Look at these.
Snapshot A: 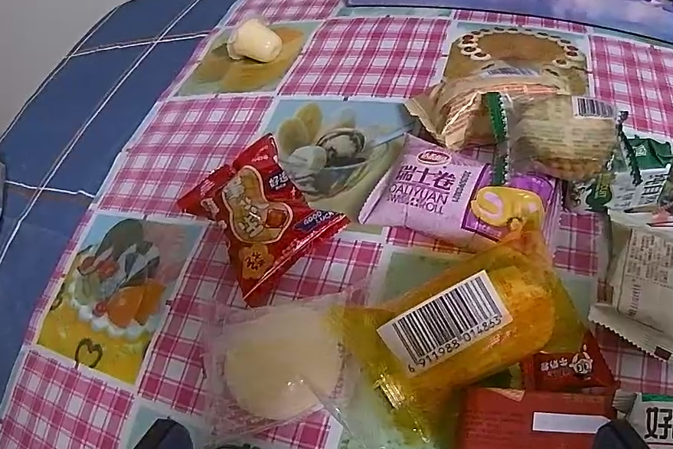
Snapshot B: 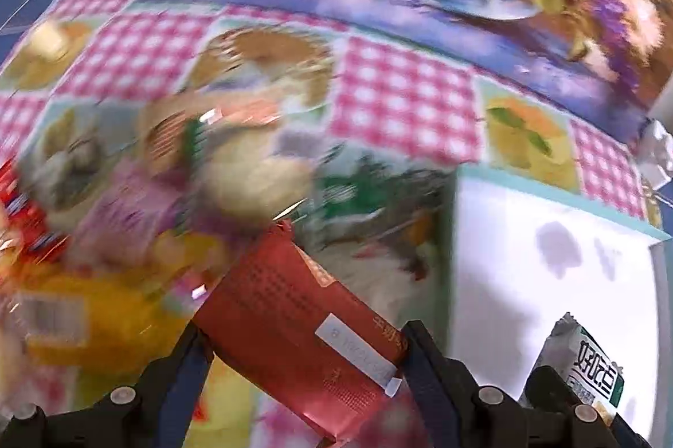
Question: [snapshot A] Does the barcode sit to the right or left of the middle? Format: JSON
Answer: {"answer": "right"}

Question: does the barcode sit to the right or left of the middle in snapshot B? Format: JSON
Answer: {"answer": "left"}

